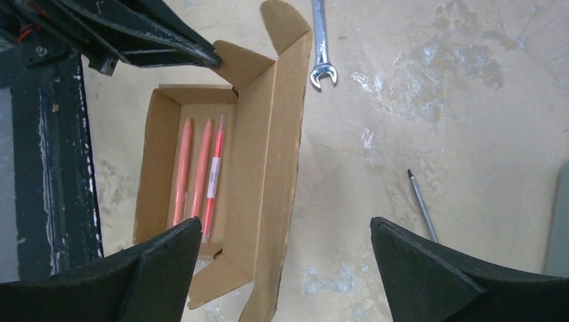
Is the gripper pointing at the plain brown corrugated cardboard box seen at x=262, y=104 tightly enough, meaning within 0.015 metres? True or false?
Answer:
false
